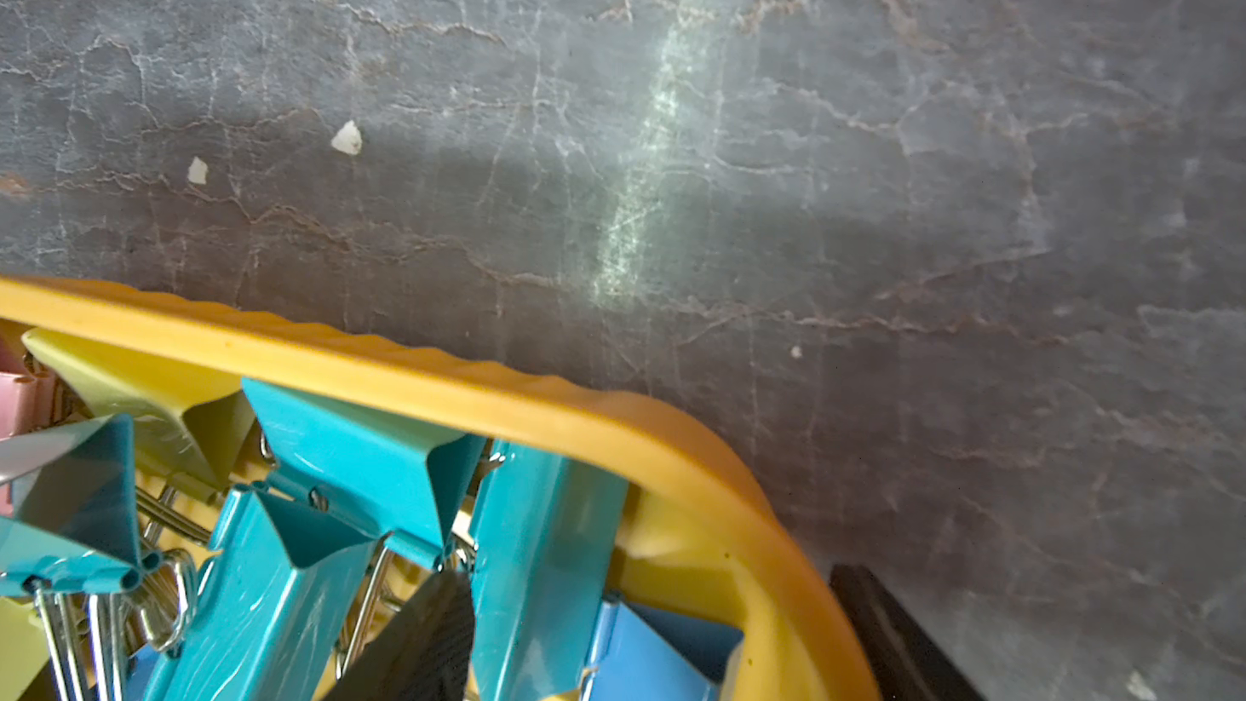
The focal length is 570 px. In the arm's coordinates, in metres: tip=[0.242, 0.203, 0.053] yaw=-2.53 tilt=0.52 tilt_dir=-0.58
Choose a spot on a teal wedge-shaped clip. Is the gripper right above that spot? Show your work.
Teal wedge-shaped clip: at (387, 467)
Spot straight below the gripper: (673, 532)
Gap right in the image ~ -0.057 m
Gap up in the image ~ 0.015 m
Image right, in the arm's axes = (cos(yaw), sin(yaw)) = (cos(-2.53), sin(-2.53)) = (-0.819, -0.574)
Image up, in the arm's axes = (-sin(yaw), cos(yaw)) = (0.574, -0.819)
Move = gap right * image right + gap up * image up = -0.057 * (-0.819, -0.574) + 0.015 * (0.574, -0.819) = (0.055, 0.020) m
Goal = tip + move = (0.242, 0.203) + (0.055, 0.020) = (0.297, 0.223) m
Length of the move = sqrt(0.055**2 + 0.020**2) = 0.059 m
Lined up (within 0.02 m)? 0.059 >= 0.02, so no
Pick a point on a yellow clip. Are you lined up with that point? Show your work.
Yellow clip: at (187, 406)
Spot straight below the gripper: (673, 532)
Gap right in the image ~ -0.111 m
Gap up in the image ~ 0.024 m
Image right, in the arm's axes = (cos(yaw), sin(yaw)) = (cos(-2.53), sin(-2.53)) = (-0.819, -0.574)
Image up, in the arm's axes = (-sin(yaw), cos(yaw)) = (0.574, -0.819)
Move = gap right * image right + gap up * image up = -0.111 * (-0.819, -0.574) + 0.024 * (0.574, -0.819) = (0.105, 0.044) m
Goal = tip + move = (0.242, 0.203) + (0.105, 0.044) = (0.347, 0.247) m
Length of the move = sqrt(0.105**2 + 0.044**2) = 0.114 m
Lined up (within 0.02 m)? 0.114 >= 0.02, so no
